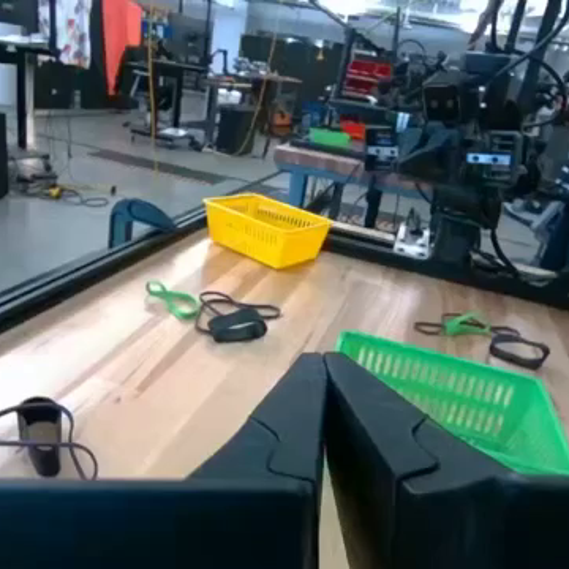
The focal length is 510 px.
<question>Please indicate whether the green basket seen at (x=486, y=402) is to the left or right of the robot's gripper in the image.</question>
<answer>Right.</answer>
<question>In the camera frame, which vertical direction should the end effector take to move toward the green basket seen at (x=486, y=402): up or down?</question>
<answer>Down.</answer>
